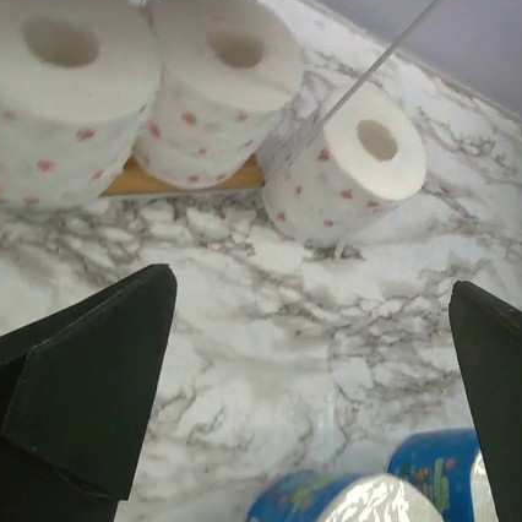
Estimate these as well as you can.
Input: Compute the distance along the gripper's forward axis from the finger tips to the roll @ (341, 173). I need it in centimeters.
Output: 19.2 centimeters along the approach axis.
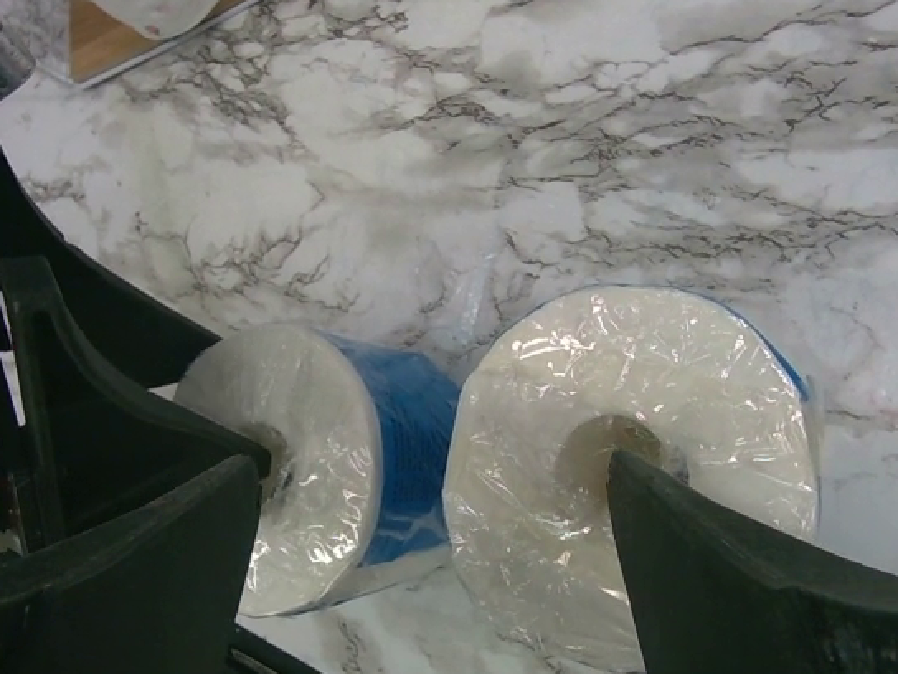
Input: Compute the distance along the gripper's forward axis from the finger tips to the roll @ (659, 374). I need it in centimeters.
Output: 3.6 centimeters along the approach axis.
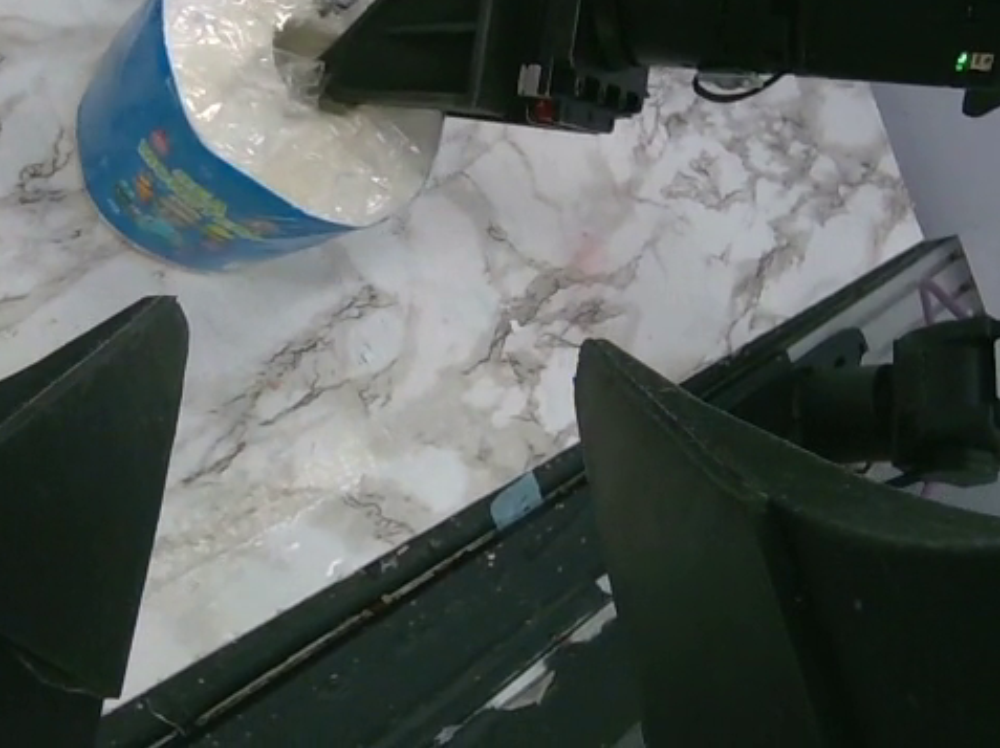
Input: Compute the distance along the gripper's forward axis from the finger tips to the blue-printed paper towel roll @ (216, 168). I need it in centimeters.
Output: 10.5 centimeters along the approach axis.
